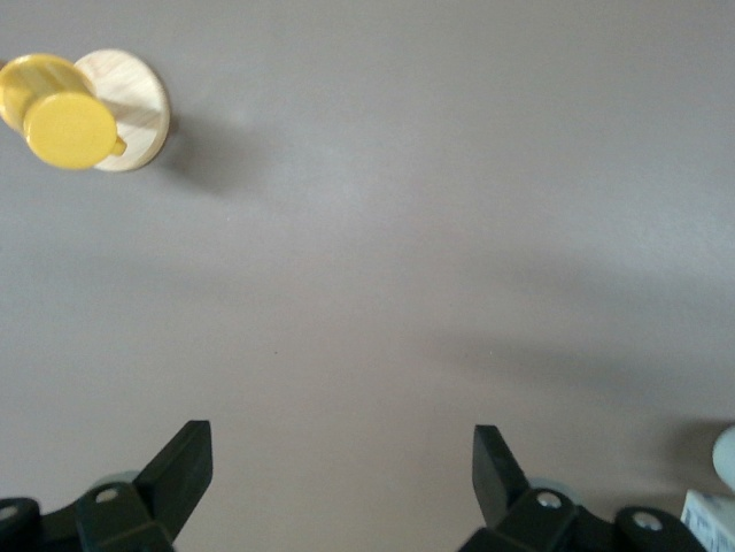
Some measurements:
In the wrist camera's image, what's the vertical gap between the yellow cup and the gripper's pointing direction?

18.2 centimetres up

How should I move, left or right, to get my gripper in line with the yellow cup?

Left

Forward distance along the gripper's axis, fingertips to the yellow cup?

19.2 centimetres

